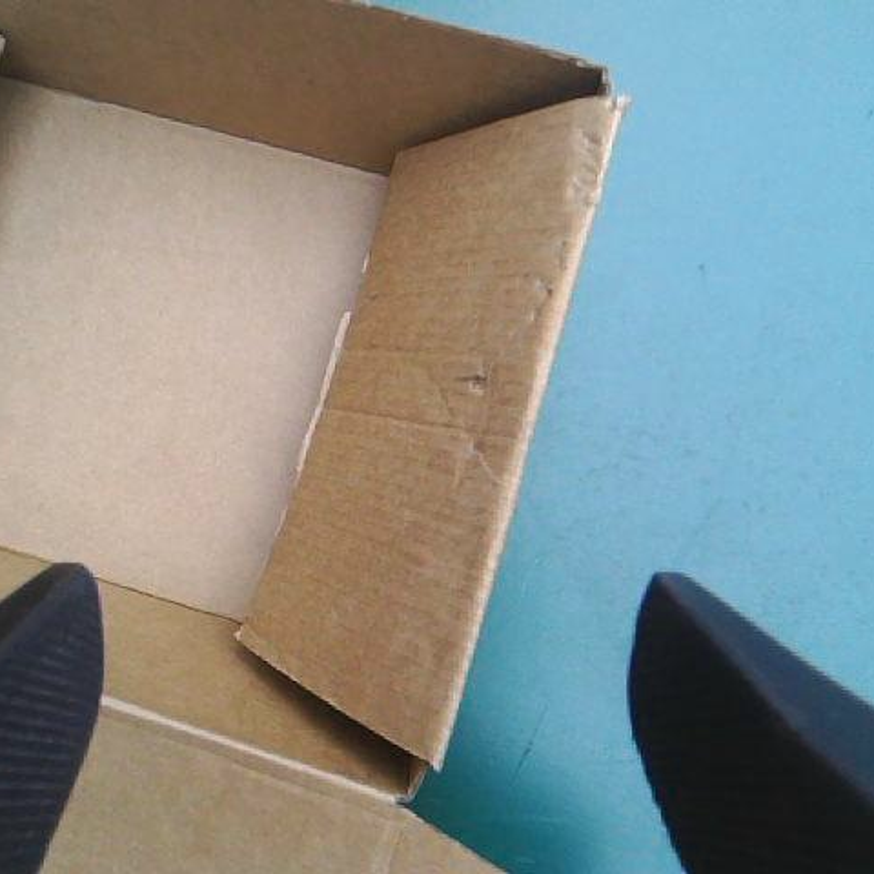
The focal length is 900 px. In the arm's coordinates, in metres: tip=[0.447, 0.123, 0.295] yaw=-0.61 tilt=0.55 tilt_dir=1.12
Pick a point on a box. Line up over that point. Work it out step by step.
Box: at (224, 359)
Spot straight below the gripper: (404, 598)
Gap right in the image ~ -0.074 m
Gap up in the image ~ 0.085 m
Image right, in the arm's axes = (cos(yaw), sin(yaw)) = (cos(-0.61), sin(-0.61)) = (0.820, -0.573)
Image up, in the arm's axes = (-sin(yaw), cos(yaw)) = (0.573, 0.820)
Move = gap right * image right + gap up * image up = -0.074 * (0.820, -0.573) + 0.085 * (0.573, 0.820) = (-0.012, 0.112) m
Target = tip + move = (0.447, 0.123) + (-0.012, 0.112) = (0.435, 0.235) m
Distance to move = sqrt((-0.012)**2 + 0.112**2) = 0.113 m
Lined up already (within 0.02 m)? 0.113 >= 0.02, so no
